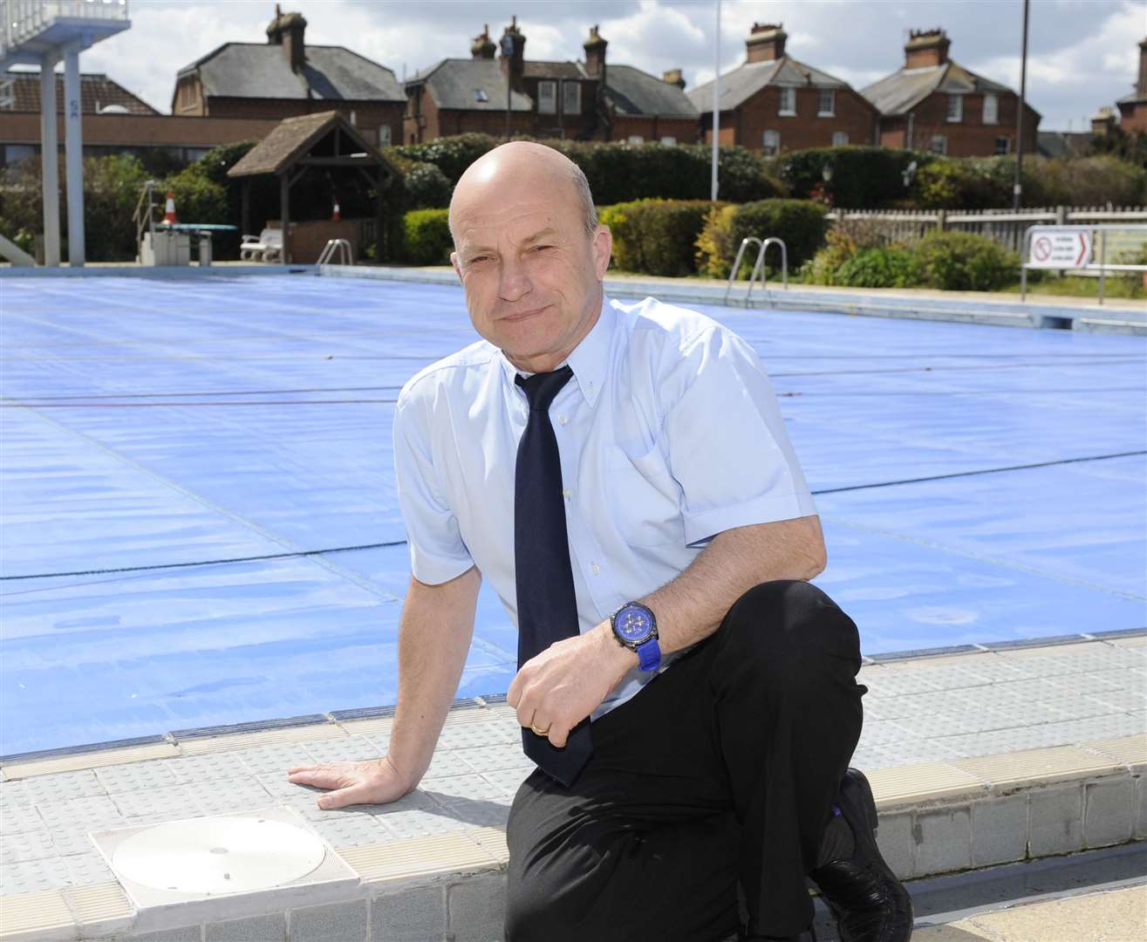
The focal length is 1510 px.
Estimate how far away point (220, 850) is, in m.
2.68
